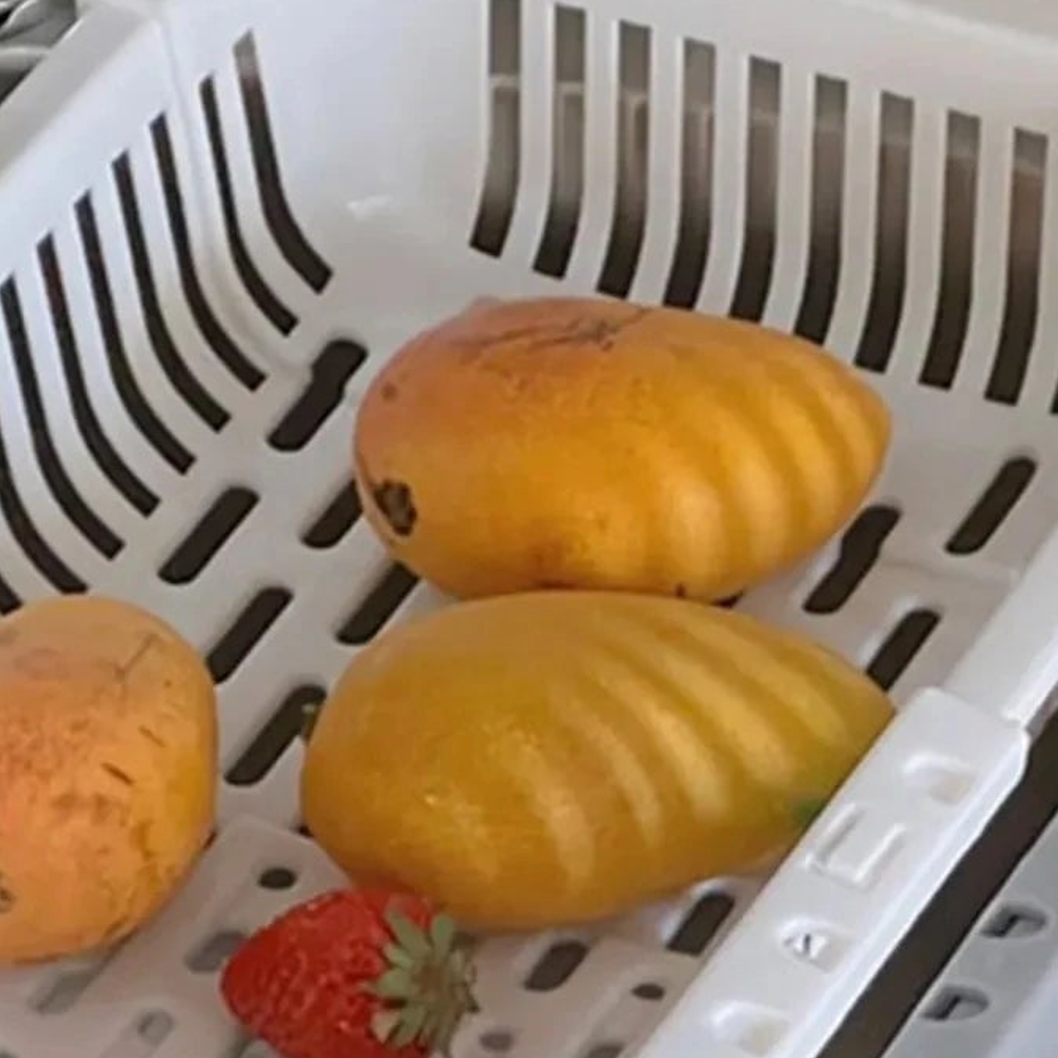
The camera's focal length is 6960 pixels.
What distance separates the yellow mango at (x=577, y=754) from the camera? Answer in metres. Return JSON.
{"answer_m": 0.916}
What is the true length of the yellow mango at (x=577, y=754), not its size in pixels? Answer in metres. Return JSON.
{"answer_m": 0.079}
